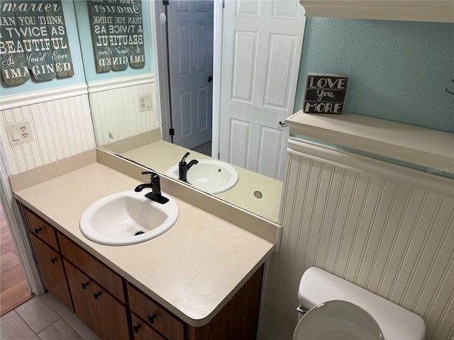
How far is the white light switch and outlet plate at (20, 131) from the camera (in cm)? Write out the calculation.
Edges: (7, 136), (31, 129)
Real span ≈ 12.2 cm
Span in the image = √((31 − 7)² + (136 − 129)²) = 25 px
Focal length ≈ 320 px
Distance from the camera = focal length × real span / span in the image = 320 × 12.2 / 25 = 156.2 cm
